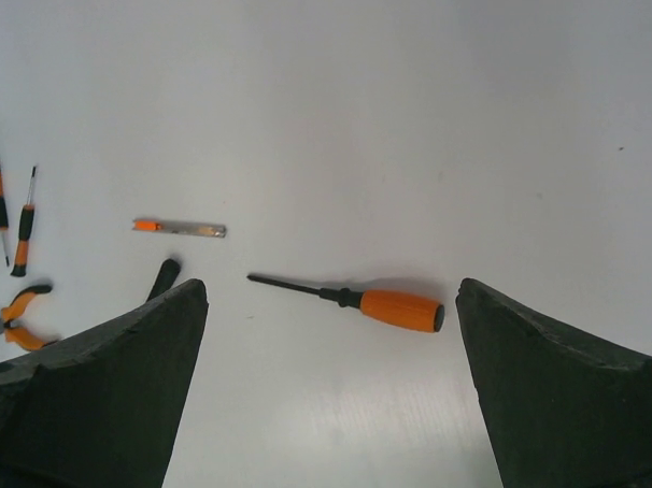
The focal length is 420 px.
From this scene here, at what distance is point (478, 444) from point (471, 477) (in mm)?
29

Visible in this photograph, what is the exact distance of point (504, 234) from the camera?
0.308 meters

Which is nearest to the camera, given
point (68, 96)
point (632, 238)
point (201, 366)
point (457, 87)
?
point (632, 238)

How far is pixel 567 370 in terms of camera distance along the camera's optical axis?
0.079 metres

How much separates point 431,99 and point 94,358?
30.6 cm

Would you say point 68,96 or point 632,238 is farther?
point 68,96

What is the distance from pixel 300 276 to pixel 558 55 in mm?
265

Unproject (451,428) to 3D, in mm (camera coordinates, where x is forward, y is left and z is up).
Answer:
(333, -100, -147)

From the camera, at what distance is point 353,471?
1.221 feet

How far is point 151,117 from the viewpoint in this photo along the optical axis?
0.448m

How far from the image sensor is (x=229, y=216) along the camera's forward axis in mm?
412

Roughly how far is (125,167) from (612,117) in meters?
0.458

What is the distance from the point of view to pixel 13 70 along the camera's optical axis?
0.541 m

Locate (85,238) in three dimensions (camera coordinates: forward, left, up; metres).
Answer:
(0.502, 0.285, 0.007)

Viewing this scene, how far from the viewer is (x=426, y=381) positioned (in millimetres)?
340

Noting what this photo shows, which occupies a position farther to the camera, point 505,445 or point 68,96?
point 68,96

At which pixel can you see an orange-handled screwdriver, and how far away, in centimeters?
(392,306), 32.7 centimeters

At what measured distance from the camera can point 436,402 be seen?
1.106 feet
